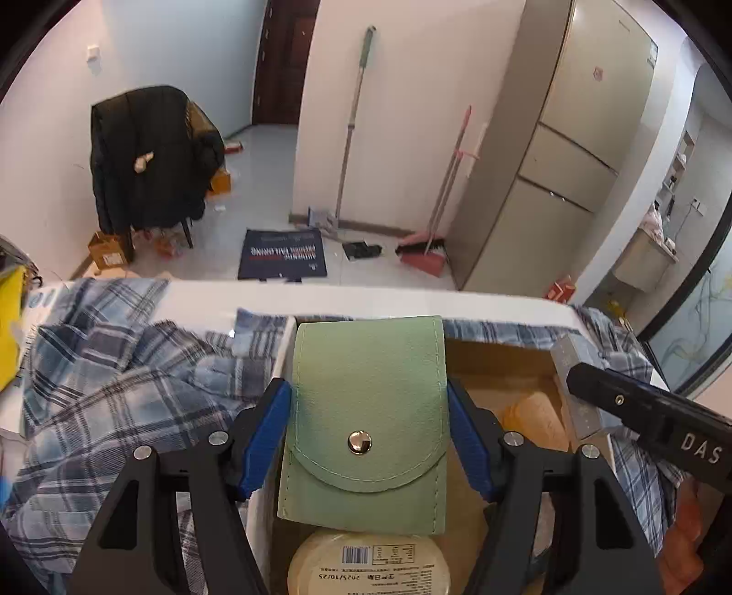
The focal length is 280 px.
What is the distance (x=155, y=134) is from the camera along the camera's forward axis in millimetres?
701

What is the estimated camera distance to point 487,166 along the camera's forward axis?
3.756ft

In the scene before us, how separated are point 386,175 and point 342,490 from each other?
149.1 centimetres

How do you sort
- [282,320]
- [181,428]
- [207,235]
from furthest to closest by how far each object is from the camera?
[207,235]
[282,320]
[181,428]

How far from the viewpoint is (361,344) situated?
122 mm

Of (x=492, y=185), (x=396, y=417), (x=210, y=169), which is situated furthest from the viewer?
(x=492, y=185)

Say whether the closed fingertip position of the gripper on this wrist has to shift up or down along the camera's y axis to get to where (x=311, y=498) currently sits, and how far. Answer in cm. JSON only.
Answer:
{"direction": "down", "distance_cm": 4.2}

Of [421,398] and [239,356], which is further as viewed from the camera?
[239,356]

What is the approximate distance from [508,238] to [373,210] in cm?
76.1

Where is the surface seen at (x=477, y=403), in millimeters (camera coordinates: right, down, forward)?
(83, 70, 188)

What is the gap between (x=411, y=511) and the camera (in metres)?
0.086

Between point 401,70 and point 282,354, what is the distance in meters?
1.406

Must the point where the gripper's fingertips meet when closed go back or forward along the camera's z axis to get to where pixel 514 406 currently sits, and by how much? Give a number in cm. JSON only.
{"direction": "forward", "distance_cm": 4.2}

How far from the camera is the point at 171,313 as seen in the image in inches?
7.66

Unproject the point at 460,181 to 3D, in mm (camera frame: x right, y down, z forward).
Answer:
(514, -696, 1357)

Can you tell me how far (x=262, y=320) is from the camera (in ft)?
0.681

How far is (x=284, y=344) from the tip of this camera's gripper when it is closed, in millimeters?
49

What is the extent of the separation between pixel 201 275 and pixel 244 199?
2.615ft

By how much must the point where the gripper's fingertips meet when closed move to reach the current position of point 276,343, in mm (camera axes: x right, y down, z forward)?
(-63, -10, 61)

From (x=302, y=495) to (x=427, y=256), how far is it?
1473 mm

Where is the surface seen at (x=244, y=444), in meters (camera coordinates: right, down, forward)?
(-0.036, 0.040, 0.071)

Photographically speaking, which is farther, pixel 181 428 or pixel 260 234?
pixel 260 234

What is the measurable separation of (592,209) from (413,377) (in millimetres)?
1405

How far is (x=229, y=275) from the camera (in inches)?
48.25

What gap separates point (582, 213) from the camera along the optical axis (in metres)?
0.951

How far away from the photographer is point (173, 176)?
84.0cm
